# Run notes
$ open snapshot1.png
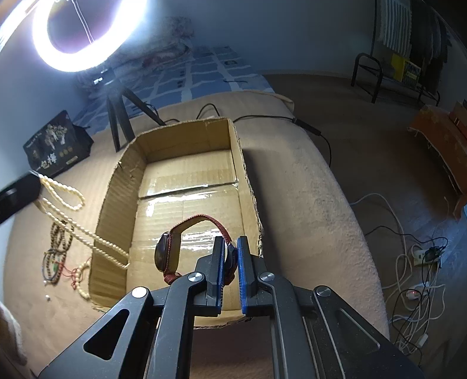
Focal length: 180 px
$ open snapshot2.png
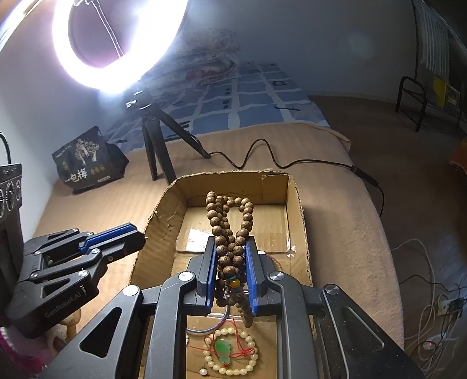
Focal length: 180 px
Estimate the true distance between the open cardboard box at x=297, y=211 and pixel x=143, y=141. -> 0.534 metres
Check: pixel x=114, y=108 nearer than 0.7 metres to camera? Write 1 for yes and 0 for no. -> 0
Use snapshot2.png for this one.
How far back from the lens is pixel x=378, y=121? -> 0.926 metres
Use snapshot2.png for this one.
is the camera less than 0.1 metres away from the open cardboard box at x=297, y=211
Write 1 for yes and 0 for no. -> 0
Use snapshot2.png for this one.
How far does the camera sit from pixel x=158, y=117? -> 0.249 metres
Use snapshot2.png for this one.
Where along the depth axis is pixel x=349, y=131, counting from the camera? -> 0.890 metres
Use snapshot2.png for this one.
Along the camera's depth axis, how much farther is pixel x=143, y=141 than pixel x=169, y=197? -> 0.291 metres
